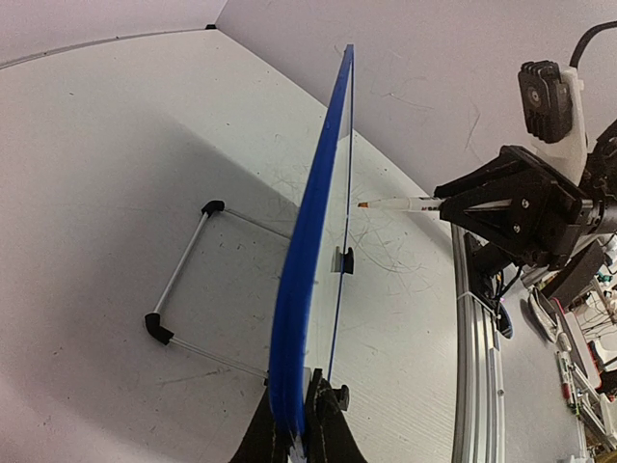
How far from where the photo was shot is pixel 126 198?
0.27m

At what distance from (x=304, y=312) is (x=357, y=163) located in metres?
0.56

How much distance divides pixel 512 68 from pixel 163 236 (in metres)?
0.71

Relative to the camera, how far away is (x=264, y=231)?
347mm

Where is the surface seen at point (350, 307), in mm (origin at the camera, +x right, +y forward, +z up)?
(54, 346, -88)

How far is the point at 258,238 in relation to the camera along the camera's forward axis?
336 millimetres

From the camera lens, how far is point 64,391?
0.504 ft

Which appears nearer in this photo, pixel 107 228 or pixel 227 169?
pixel 107 228

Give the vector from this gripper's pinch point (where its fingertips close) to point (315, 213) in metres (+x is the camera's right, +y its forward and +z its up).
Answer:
(0.003, -0.026, 0.054)

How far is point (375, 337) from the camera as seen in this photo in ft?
1.11

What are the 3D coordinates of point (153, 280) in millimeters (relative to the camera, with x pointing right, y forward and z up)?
(-117, 242, -44)

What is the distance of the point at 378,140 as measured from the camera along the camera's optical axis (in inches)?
28.09

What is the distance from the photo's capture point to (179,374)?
0.21m

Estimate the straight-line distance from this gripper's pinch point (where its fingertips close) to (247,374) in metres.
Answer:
0.16

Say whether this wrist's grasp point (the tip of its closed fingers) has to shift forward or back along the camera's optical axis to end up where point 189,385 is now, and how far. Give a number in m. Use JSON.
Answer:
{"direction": "forward", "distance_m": 0.113}

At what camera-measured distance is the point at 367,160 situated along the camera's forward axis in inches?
24.57

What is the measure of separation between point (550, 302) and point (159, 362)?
1.03 metres

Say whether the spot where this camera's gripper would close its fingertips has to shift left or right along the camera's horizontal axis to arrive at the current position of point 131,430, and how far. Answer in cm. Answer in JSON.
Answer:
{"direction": "left", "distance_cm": 10.9}

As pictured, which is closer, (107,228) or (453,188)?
(453,188)

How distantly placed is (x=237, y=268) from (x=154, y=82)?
0.994 feet

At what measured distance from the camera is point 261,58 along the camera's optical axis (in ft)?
2.31

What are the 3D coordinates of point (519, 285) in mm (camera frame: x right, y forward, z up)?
(578, 726, -160)

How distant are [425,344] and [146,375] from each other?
0.32 m

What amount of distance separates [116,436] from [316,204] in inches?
7.96

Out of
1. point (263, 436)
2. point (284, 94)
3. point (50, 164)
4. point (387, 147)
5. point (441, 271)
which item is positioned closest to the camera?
point (263, 436)

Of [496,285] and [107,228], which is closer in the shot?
[107,228]

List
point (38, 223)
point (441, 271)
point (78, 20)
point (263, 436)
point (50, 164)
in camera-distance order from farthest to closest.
point (441, 271) → point (78, 20) → point (50, 164) → point (38, 223) → point (263, 436)
